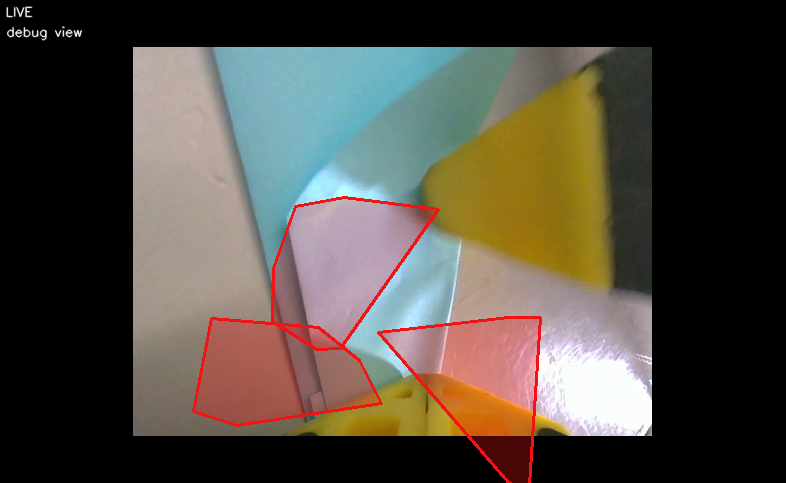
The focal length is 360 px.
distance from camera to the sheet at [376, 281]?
about 3 inches

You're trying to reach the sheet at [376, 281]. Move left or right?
left

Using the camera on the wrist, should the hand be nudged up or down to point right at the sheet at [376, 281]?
up

